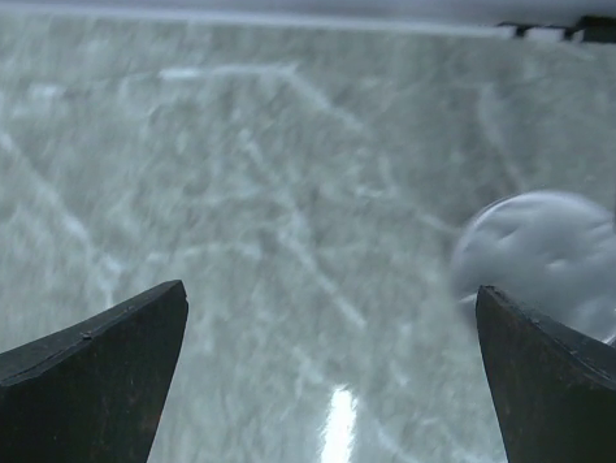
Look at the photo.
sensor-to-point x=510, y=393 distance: 117 mm
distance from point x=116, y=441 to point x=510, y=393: 89 mm
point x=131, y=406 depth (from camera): 118 mm
